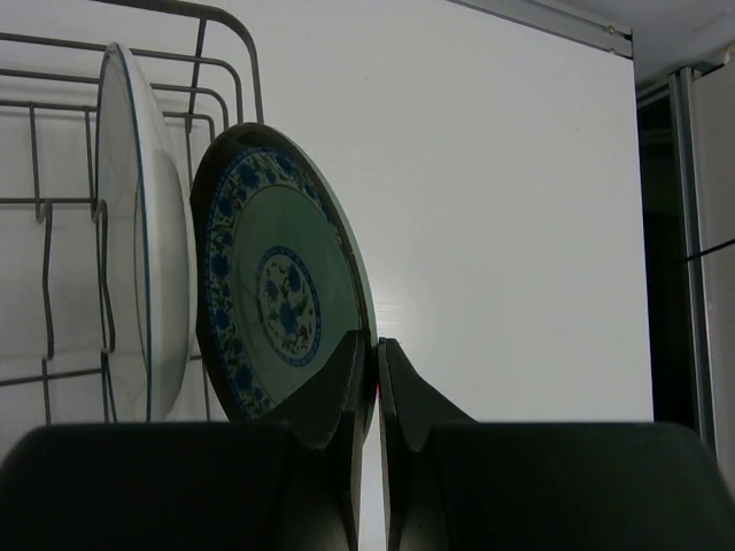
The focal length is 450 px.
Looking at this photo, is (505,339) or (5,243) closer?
(5,243)

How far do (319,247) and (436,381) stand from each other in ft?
0.85

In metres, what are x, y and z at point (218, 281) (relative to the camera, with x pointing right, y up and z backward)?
(-0.082, 0.000, -0.235)

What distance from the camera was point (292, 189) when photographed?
183 millimetres

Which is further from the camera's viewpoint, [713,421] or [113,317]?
[713,421]

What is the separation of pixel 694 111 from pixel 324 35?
613 mm

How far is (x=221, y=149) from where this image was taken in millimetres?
212

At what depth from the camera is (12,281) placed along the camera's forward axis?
0.937 feet

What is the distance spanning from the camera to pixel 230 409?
0.23m

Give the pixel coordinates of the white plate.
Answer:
(137, 231)

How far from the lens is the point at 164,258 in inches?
5.85

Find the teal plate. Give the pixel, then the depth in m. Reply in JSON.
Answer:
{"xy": [281, 287], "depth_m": 0.198}

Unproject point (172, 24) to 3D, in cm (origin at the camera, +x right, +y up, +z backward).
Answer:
(-15.4, 19.5, -33.9)

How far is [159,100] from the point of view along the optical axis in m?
0.33

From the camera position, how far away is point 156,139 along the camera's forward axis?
0.15m

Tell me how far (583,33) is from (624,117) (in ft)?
0.37

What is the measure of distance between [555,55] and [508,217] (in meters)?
0.21

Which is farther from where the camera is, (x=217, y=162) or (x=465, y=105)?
(x=465, y=105)

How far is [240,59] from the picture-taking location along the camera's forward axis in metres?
0.36
